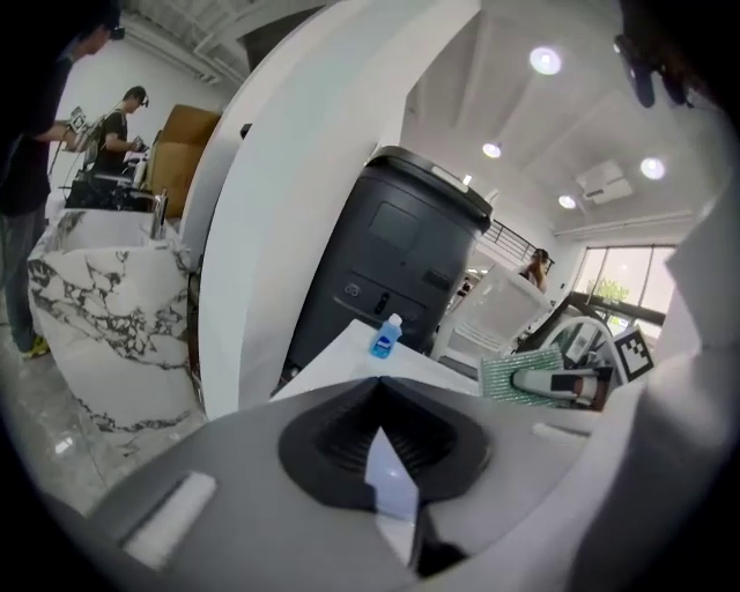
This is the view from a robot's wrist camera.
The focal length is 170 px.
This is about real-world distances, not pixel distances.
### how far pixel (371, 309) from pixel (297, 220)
375 millimeters

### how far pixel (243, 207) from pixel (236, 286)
170 millimeters

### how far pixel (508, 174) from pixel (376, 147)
6585 millimeters

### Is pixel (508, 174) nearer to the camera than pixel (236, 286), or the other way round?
pixel (236, 286)

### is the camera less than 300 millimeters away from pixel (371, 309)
no

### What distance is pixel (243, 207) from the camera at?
296 millimeters

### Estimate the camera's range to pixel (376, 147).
452 millimeters

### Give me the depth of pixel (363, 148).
400 millimeters

